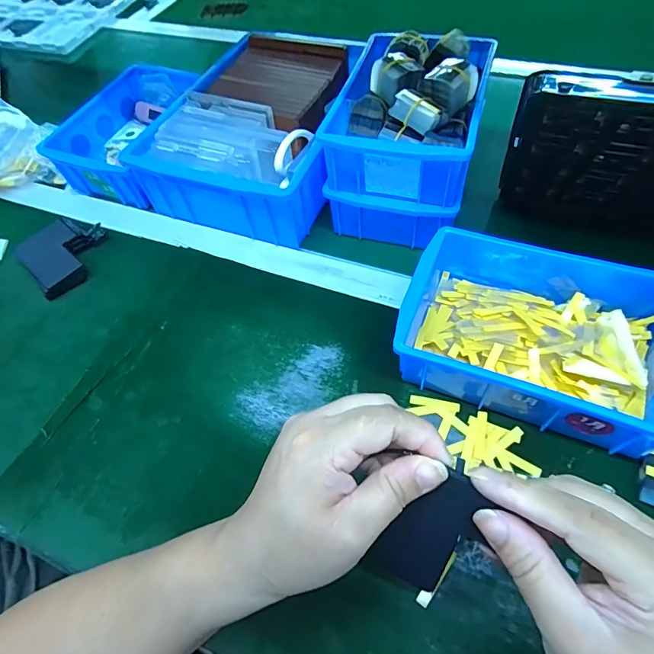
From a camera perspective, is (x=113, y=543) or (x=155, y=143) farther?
(x=155, y=143)

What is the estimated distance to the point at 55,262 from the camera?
46.5 centimetres

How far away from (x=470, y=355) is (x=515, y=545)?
0.598 ft

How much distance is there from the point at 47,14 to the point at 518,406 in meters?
1.159

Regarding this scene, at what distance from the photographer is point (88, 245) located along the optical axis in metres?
0.487

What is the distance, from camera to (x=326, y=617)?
274 millimetres

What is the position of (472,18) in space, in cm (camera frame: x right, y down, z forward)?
(26.2, -55.7, 76.8)

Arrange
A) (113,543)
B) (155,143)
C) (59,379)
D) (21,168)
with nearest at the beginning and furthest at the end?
(113,543)
(59,379)
(155,143)
(21,168)

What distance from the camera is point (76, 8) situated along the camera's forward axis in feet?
2.957

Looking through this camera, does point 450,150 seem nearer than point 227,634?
No

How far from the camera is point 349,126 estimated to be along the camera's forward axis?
41.7 centimetres

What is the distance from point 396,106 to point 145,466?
369 millimetres

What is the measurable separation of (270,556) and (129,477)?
20.5cm

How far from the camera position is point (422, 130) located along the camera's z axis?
0.371m

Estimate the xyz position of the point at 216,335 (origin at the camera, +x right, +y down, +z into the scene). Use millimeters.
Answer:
(-105, 8, 405)

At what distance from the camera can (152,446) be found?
0.351 metres

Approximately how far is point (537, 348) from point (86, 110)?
60.0cm

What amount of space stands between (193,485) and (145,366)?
0.126 meters

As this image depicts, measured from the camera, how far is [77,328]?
426 millimetres

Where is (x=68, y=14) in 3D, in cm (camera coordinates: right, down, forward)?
(-54.1, -65.5, 89.1)

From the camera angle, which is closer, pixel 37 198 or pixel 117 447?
pixel 117 447

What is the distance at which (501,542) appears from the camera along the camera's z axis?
18.2 cm

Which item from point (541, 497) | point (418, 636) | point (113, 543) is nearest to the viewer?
point (541, 497)
